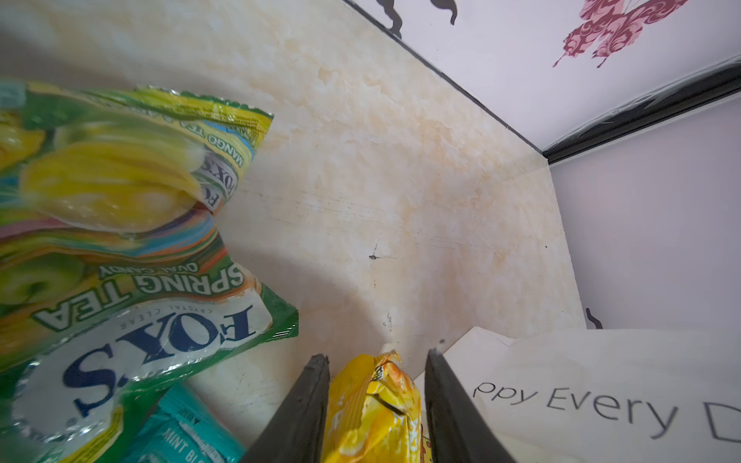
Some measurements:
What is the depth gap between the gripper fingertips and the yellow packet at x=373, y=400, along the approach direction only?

2 centimeters along the approach axis.

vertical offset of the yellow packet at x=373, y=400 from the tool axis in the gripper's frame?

Go 6 centimeters down.

